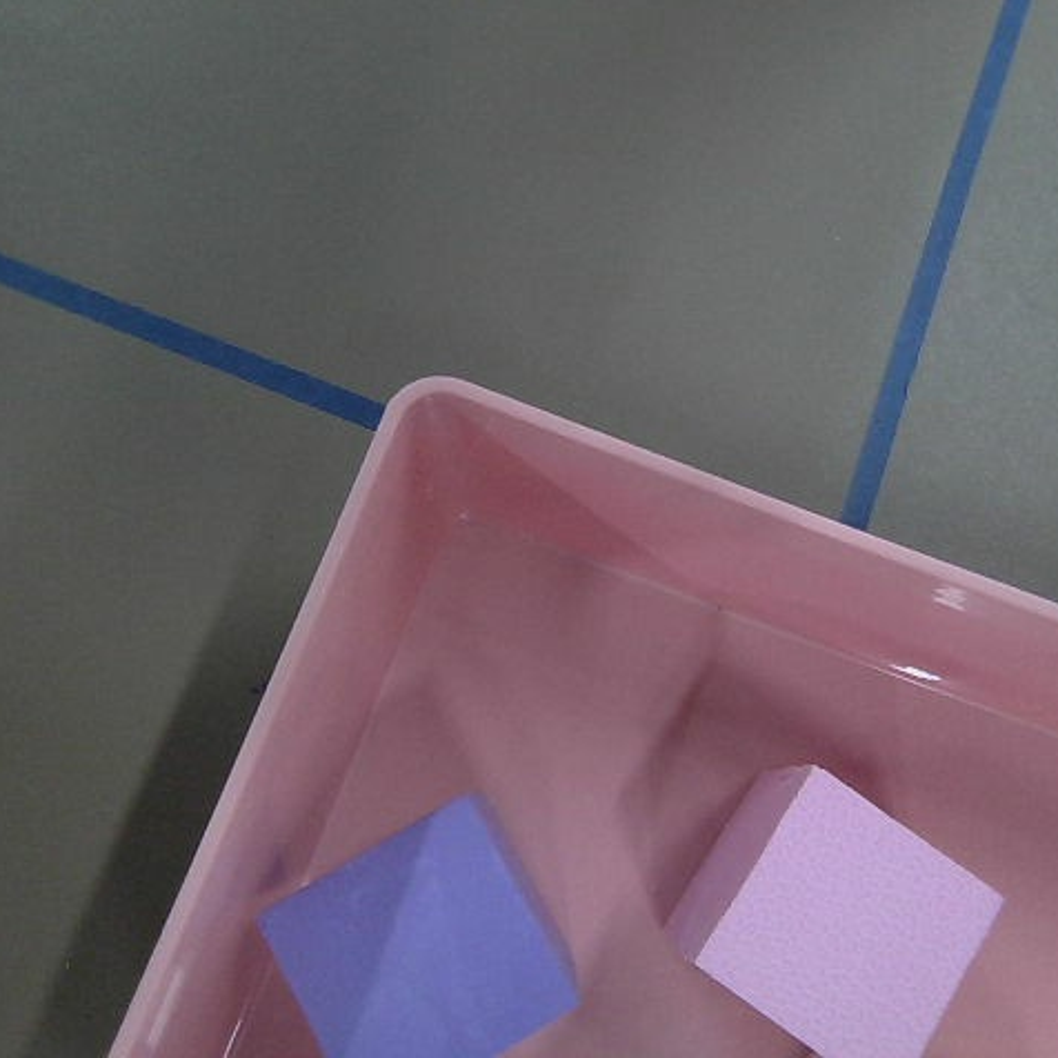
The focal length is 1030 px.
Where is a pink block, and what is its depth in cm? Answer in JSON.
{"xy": [823, 912], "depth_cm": 27.0}
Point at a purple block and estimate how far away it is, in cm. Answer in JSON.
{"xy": [418, 952], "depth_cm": 26.6}
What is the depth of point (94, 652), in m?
0.336
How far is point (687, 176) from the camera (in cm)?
38.7
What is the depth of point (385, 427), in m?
0.253
